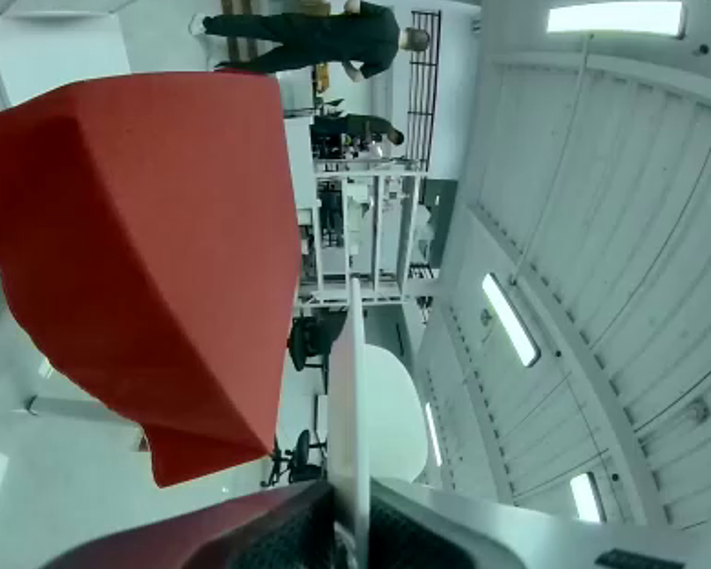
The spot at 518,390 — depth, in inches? 109.4 inches
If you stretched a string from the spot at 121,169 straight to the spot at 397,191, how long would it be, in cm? 337.6 centimeters
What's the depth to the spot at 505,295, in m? 2.619 meters
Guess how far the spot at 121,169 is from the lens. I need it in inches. 7.3 inches
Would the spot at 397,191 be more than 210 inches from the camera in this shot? no
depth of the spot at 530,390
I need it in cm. 255.1 centimeters
